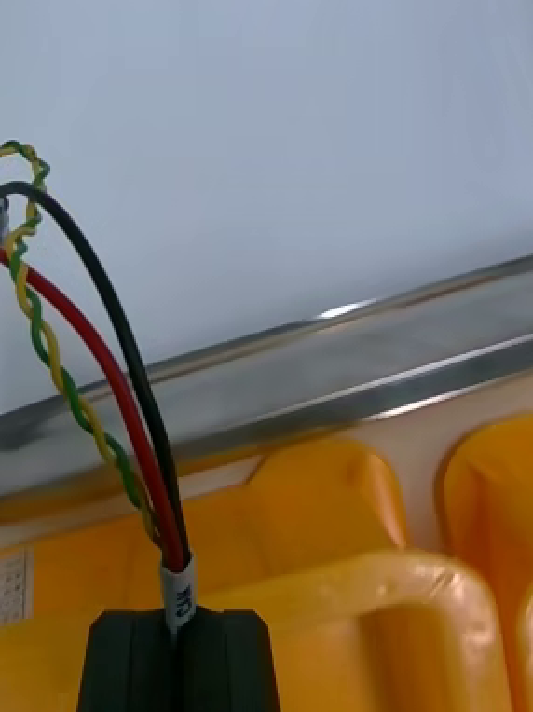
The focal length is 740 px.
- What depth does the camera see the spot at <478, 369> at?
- Its depth is about 204 millimetres.
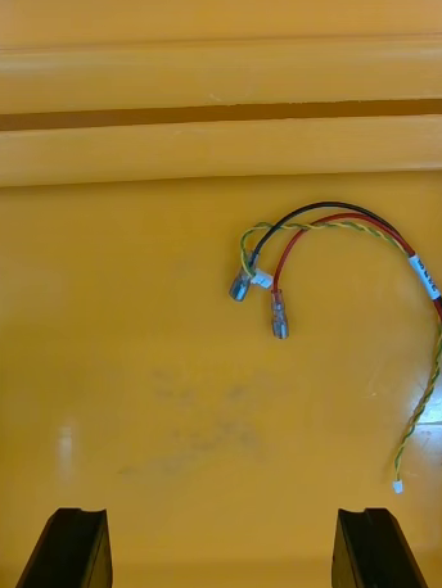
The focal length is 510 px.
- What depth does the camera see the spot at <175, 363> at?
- Its depth is about 239 millimetres.
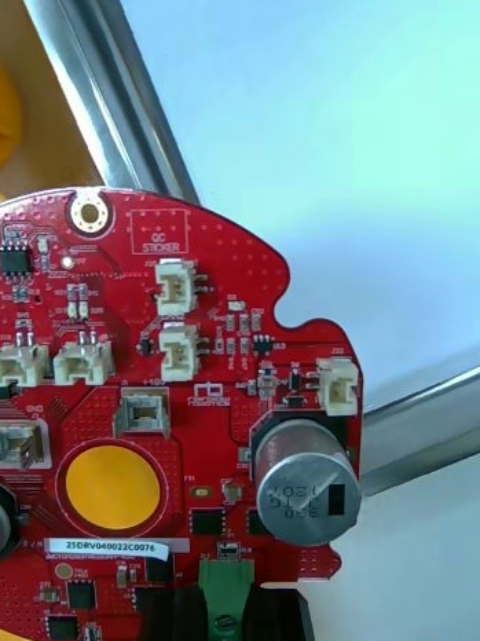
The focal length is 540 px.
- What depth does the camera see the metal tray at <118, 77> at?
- Its depth is about 200 millimetres.
